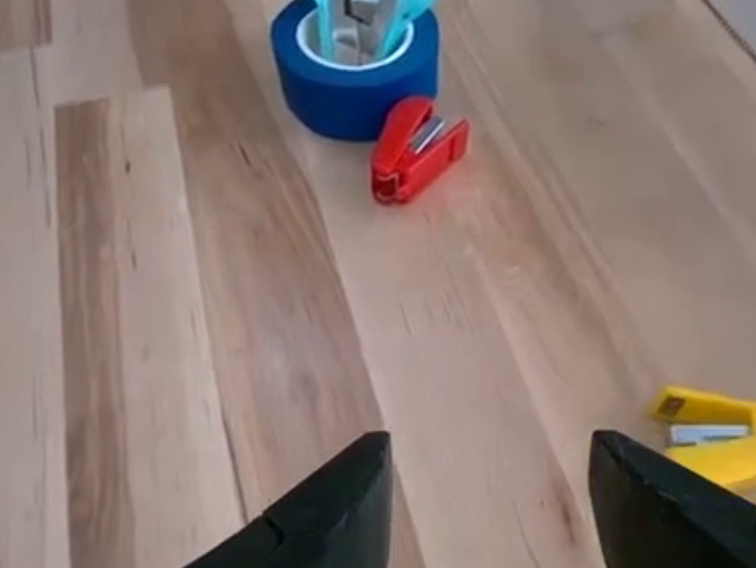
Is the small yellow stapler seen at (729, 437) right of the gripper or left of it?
right

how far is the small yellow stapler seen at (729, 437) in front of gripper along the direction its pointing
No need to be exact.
~5 cm

